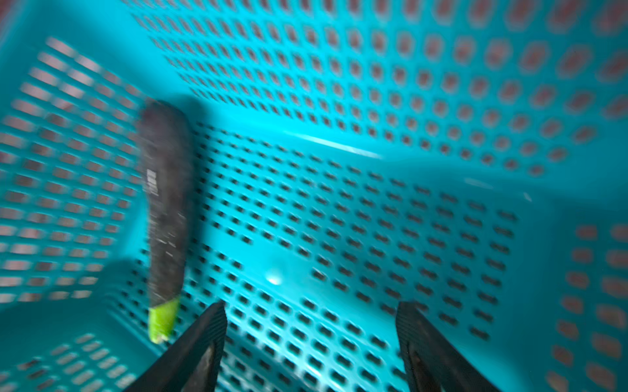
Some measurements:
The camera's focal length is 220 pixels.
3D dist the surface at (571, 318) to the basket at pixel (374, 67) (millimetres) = 150
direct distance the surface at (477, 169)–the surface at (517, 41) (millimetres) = 71
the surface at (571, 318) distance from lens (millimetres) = 107
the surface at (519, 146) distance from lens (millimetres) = 109
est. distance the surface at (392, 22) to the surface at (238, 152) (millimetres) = 145
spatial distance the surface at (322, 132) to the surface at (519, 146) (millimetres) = 111
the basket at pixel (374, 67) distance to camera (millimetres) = 107
